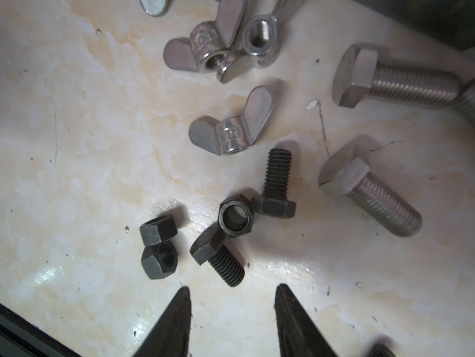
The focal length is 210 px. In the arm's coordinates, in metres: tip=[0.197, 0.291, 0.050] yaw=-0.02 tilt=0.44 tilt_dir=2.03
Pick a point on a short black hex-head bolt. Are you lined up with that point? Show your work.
Short black hex-head bolt: at (273, 205)
Where the gripper would land: (249, 261)
Offset right in the image ≈ 0.014 m
Offset up in the image ≈ 0.039 m
Image right, in the arm's axes = (cos(yaw), sin(yaw)) = (cos(-0.02), sin(-0.02)) = (1.000, -0.020)
Image up, in the arm's axes = (-sin(yaw), cos(yaw)) = (0.020, 1.000)
Move = offset right × image right + offset up × image up = 0.014 × (1.000, -0.020) + 0.039 × (0.020, 1.000) = (0.015, 0.039) m
Goal = tip + move = (0.197, 0.291) + (0.015, 0.039) = (0.212, 0.330) m
Distance to move = √(0.015² + 0.039²) = 0.042 m
Lined up (within 0.02 m)? 0.042 ≥ 0.02, so no
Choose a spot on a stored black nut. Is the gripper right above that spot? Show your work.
Stored black nut: at (159, 229)
Where the gripper would land: (249, 261)
Offset right in the image ≈ -0.051 m
Offset up in the image ≈ 0.022 m
Image right, in the arm's axes = (cos(yaw), sin(yaw)) = (cos(-0.02), sin(-0.02)) = (1.000, -0.020)
Image up, in the arm's axes = (-sin(yaw), cos(yaw)) = (0.020, 1.000)
Move = offset right × image right + offset up × image up = -0.051 × (1.000, -0.020) + 0.022 × (0.020, 1.000) = (-0.051, 0.023) m
Goal = tip + move = (0.197, 0.291) + (-0.051, 0.023) = (0.146, 0.314) m
Distance to move = √((-0.051)² + 0.023²) = 0.056 m
Lined up (within 0.02 m)? 0.056 ≥ 0.02, so no
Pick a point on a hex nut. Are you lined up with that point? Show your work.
Hex nut: at (159, 257)
Where the gripper would land: (249, 261)
Offset right in the image ≈ -0.053 m
Offset up in the image ≈ 0.005 m
Image right, in the arm's axes = (cos(yaw), sin(yaw)) = (cos(-0.02), sin(-0.02)) = (1.000, -0.020)
Image up, in the arm's axes = (-sin(yaw), cos(yaw)) = (0.020, 1.000)
Move = offset right × image right + offset up × image up = -0.053 × (1.000, -0.020) + 0.005 × (0.020, 1.000) = (-0.053, 0.006) m
Goal = tip + move = (0.197, 0.291) + (-0.053, 0.006) = (0.144, 0.297) m
Distance to move = √((-0.053)² + 0.006²) = 0.053 m
Lined up (within 0.02 m)? 0.053 ≥ 0.02, so no
